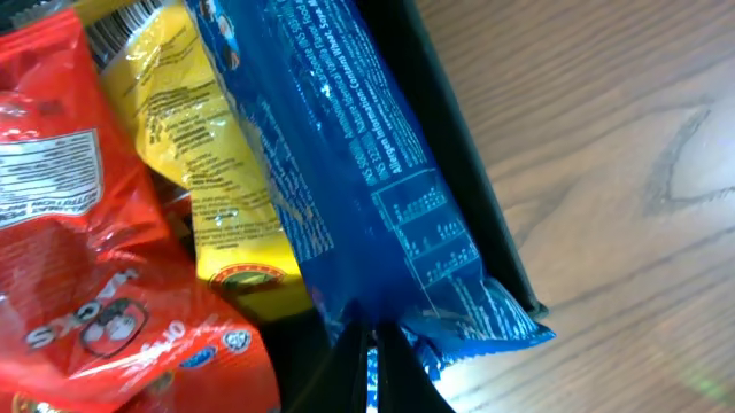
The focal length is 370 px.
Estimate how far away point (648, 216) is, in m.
0.196
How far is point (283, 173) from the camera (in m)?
0.092
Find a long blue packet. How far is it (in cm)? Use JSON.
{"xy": [388, 258], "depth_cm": 8.2}
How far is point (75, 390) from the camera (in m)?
0.110
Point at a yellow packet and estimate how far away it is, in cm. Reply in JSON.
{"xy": [164, 92], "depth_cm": 11.9}
